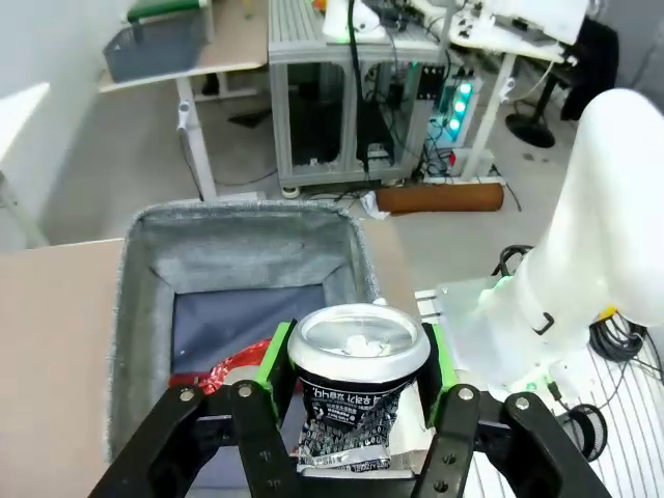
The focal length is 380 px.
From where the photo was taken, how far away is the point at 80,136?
6.259 feet

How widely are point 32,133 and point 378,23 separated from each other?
5.905 ft

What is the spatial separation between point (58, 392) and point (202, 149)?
43.20 inches

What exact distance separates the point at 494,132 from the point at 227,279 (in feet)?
6.952

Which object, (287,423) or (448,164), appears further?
(448,164)

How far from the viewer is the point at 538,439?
0.271 ft

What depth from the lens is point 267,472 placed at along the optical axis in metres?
0.074

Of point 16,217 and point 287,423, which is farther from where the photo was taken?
point 16,217

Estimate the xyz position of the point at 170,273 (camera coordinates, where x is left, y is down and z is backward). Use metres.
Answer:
(0.169, 0.020, -0.372)

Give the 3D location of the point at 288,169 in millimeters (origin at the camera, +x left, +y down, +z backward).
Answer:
(166, -330, -1435)

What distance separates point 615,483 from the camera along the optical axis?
0.368 metres

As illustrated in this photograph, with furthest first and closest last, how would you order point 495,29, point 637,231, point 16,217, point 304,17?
point 304,17 → point 495,29 → point 16,217 → point 637,231

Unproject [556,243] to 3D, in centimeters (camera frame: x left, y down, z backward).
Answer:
(-22.1, -1.1, -32.5)

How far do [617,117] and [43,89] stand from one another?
1.124 meters

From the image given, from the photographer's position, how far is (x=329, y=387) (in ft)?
0.378

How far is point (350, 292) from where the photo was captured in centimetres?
38.6

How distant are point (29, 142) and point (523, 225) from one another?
2535 mm

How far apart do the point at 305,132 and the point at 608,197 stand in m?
1.375

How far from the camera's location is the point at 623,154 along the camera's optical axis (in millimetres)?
221

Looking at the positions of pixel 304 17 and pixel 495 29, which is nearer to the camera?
pixel 495 29

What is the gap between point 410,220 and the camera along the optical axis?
1.572 meters

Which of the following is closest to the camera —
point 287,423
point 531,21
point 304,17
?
point 287,423

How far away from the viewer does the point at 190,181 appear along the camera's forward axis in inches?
66.56
